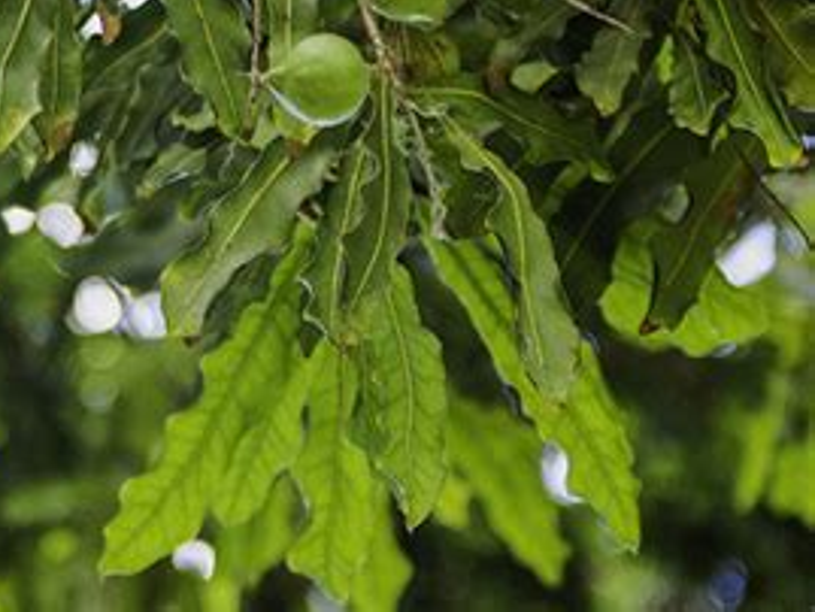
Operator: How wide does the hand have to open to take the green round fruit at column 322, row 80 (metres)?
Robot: Around 0.030 m across.
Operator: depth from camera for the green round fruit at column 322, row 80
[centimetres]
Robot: Approximately 109.4 cm.
